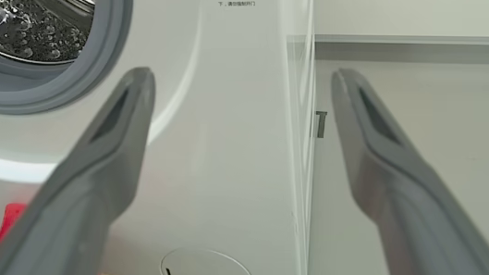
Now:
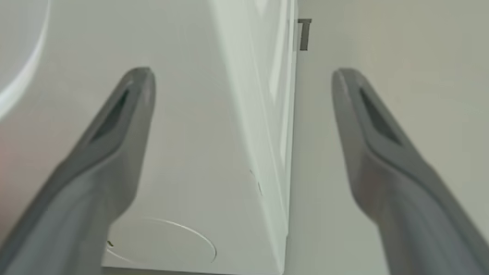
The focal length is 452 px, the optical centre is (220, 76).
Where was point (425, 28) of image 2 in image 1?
[423, 126]
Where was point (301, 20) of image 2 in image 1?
[319, 112]
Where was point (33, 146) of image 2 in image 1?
[140, 184]
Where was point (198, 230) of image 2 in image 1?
[244, 263]
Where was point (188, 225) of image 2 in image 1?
[237, 259]
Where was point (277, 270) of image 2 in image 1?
out of view
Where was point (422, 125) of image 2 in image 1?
hidden
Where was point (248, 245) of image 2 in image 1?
out of view
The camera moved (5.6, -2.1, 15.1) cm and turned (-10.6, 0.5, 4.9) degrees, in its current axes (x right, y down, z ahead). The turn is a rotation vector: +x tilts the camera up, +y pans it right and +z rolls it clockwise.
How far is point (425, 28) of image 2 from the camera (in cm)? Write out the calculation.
Match in image 1: (423, 126)
Lens distortion: small
Without the rotation = (423, 126) rotated by (10.6, -0.5, -4.9) degrees = (418, 25)
Disparity in x = 418 - 425 = -7 px, too small to triangulate
Depth ≈ 72.6 cm
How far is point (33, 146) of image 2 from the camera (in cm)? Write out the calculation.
Match in image 1: (140, 184)
Lens distortion: small
Without the rotation = (140, 184) rotated by (10.6, -0.5, -4.9) degrees = (144, 105)
Disparity in x = 144 - 33 = 111 px
Pixels from centre = 144 - 220 = -76 px
Depth = (focal length * move right - pixels from centre * move ahead) / disparity = (452 * 5.6 - (-76) * 15.1) / 111 = (2531.2 - (-1147.6)) / 111 = 3678.8 / 111 = 33.1 cm
